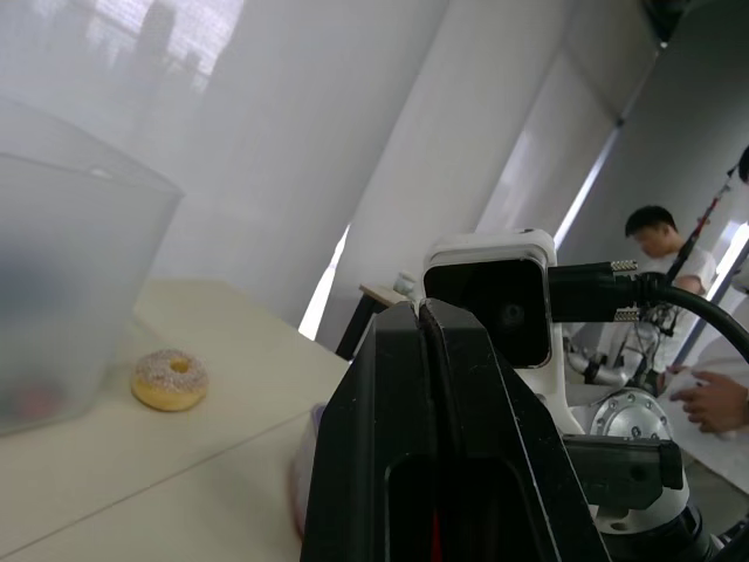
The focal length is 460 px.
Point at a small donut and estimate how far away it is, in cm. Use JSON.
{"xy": [170, 379], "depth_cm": 46.7}
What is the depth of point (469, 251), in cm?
16.2
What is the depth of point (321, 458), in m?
0.062
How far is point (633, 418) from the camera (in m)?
0.241
